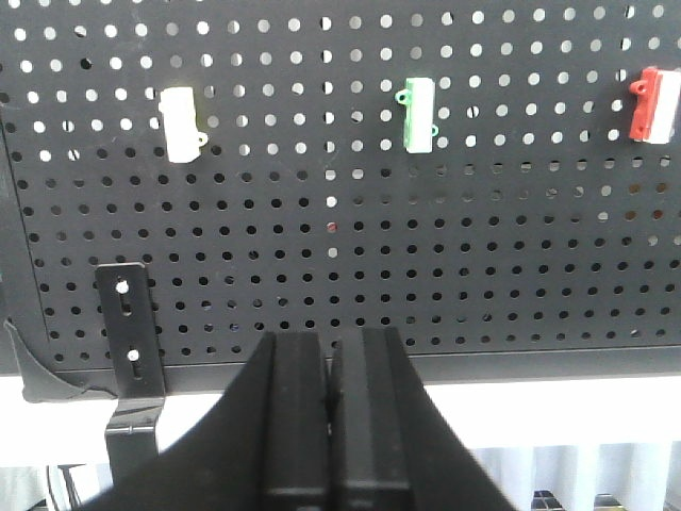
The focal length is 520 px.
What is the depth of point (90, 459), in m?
0.326
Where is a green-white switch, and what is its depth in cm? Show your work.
Pixel: (419, 116)
Opposite edges: (414, 77), (419, 153)
Size in pixels = √((419 - 414)² + (153 - 77)²) = 76 px
Physical size ≈ 4.0 cm
Distance = focal length · physical size / size in pixels = 520 · 4.0 / 76 = 27.4 cm
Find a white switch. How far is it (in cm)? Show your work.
Pixel: (182, 125)
Opposite edges: (176, 87), (190, 160)
Size in pixels = √((190 - 176)² + (160 - 87)²) = 74 px
Physical size ≈ 3.8 cm
Distance = focal length · physical size / size in pixels = 520 · 3.8 / 74 = 26.7 cm
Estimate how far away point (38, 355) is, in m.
0.340
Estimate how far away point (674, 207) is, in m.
0.318
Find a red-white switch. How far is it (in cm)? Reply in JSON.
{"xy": [651, 105], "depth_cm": 28.0}
